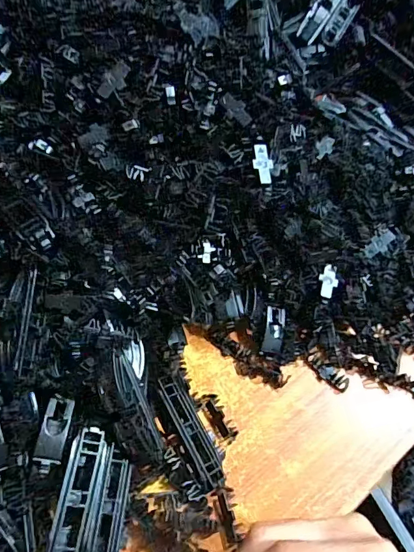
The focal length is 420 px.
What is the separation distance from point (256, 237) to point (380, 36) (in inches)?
12.67

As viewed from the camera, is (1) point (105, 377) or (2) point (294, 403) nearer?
(1) point (105, 377)

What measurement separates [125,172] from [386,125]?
0.31 m

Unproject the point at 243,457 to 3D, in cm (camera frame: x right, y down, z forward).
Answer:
(2.5, 12.2, 27.8)

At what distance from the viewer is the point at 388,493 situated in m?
0.75

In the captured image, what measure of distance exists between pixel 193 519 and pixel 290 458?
0.244 ft

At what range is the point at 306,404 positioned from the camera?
0.982 ft

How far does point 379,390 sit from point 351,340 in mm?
40

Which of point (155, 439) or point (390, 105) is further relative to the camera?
point (390, 105)

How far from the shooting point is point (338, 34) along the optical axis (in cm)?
45.8

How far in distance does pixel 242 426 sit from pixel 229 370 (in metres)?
0.04

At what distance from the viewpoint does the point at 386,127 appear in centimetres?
44.2

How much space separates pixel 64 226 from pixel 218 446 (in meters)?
0.18

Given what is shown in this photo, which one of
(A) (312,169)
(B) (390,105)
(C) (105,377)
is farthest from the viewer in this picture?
(B) (390,105)

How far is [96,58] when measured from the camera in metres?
0.28

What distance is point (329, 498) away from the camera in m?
0.27

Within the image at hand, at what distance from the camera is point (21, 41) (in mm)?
298

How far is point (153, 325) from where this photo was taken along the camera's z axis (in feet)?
0.93

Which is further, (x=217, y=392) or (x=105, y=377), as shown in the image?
(x=217, y=392)

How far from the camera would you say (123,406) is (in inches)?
9.67

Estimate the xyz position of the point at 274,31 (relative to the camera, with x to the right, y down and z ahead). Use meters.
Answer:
(0.075, -0.271, 0.461)

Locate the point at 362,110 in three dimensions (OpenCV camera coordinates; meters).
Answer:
(0.171, -0.182, 0.456)

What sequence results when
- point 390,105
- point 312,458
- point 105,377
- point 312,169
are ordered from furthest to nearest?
point 390,105
point 312,169
point 312,458
point 105,377
